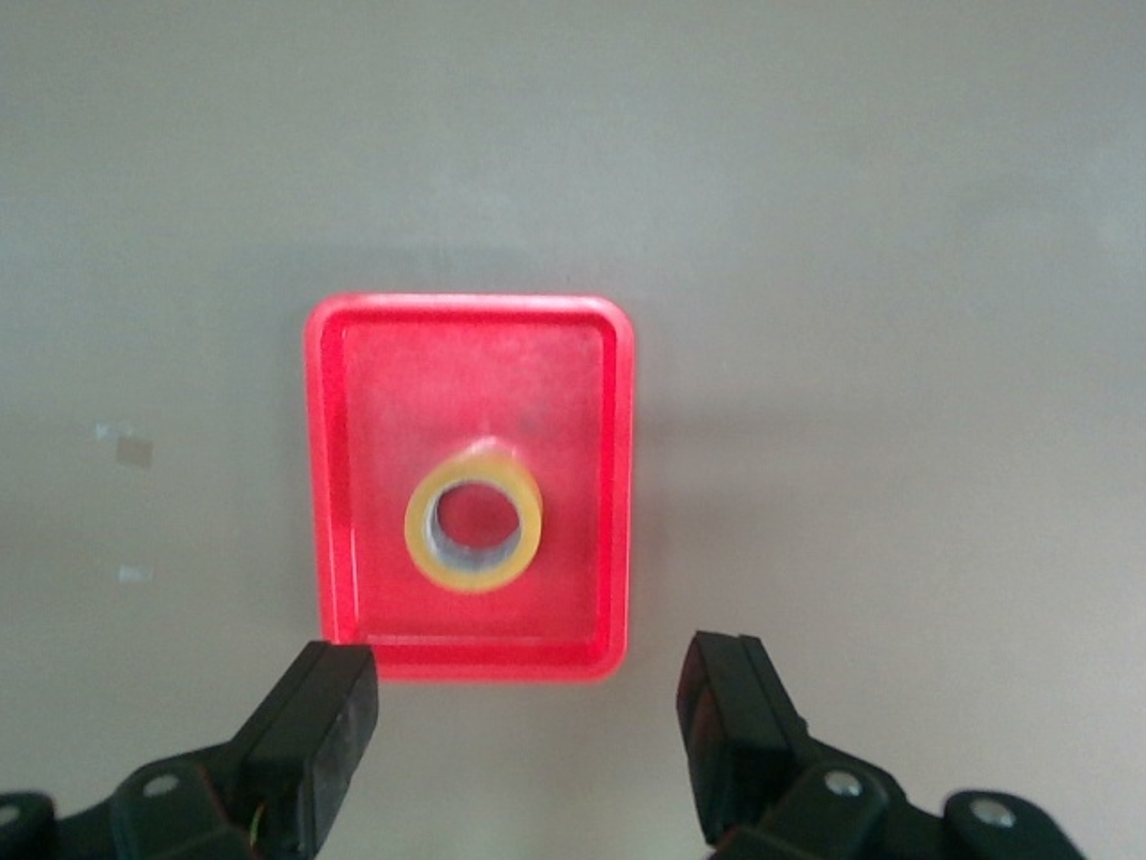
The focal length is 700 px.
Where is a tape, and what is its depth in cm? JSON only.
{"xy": [455, 565], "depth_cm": 58.4}
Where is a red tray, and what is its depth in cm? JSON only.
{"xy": [419, 380], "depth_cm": 59.0}
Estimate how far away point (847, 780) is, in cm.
15.0
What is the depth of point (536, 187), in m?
0.562
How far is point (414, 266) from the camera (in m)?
0.572
